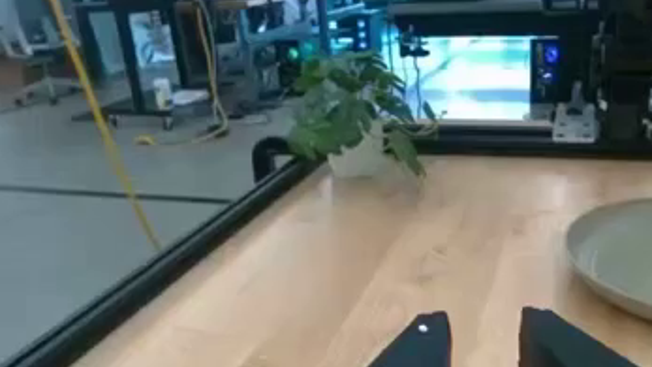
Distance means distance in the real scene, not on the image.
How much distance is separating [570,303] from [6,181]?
347.5cm

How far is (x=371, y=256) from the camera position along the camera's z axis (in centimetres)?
51.7

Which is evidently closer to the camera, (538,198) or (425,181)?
(538,198)

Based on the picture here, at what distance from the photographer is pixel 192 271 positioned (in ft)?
1.74

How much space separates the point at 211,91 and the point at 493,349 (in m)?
3.85

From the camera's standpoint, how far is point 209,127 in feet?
13.05

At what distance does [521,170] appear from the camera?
2.219ft

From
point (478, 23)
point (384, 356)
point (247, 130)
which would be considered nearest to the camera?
point (384, 356)

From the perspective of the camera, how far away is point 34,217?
2.87 meters

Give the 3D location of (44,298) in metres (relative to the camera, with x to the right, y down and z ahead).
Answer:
(-0.925, 0.386, 2.167)

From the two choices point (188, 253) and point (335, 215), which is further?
point (335, 215)

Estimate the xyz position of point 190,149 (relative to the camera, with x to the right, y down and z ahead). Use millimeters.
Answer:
(-746, -186, 3620)

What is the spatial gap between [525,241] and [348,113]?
23.9 centimetres

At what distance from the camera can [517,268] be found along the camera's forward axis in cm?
46.7

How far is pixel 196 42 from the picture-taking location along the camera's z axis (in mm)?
4069

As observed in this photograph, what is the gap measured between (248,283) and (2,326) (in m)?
1.82

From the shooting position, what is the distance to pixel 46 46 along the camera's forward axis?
5050mm

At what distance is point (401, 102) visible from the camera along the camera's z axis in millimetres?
692

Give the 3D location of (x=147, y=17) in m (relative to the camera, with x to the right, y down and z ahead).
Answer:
(-1.111, -1.046, 4.154)

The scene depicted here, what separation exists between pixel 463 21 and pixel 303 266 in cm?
77.9

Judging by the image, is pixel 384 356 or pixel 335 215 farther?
pixel 335 215

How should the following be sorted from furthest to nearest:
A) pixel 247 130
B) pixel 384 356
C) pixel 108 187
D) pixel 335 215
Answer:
pixel 247 130, pixel 108 187, pixel 335 215, pixel 384 356

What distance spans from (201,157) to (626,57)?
3012 millimetres
